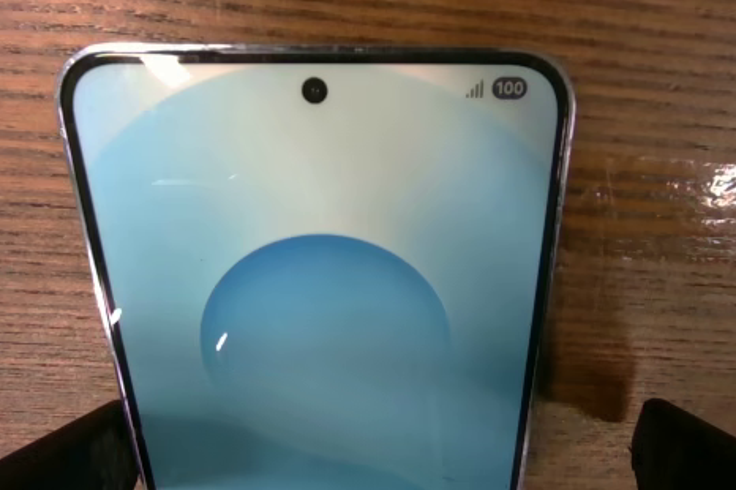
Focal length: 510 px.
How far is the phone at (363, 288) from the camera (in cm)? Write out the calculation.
True span ≈ 6.9 cm
Edge pixels: (96, 285), (547, 291)
Span in the image = √((547 - 96)² + (291 - 285)²) = 451 px
Distance = focal length · true span / span in the image = 510 · 6.9 / 451 = 7.8 cm
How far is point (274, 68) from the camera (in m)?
0.067
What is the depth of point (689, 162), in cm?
8.2
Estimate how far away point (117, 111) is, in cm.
6.8
